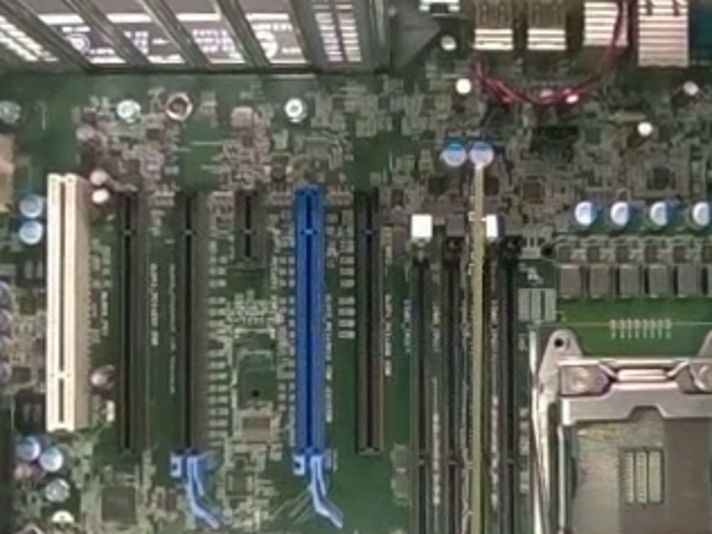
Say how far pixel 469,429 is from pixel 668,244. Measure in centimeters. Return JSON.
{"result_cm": 9.6}

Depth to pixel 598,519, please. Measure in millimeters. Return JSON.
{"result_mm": 298}

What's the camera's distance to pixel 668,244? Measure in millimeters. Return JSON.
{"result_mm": 306}

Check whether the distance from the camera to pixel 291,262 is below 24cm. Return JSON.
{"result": false}

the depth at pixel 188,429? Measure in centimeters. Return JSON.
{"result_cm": 30.9}

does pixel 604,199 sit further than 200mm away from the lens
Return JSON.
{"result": true}

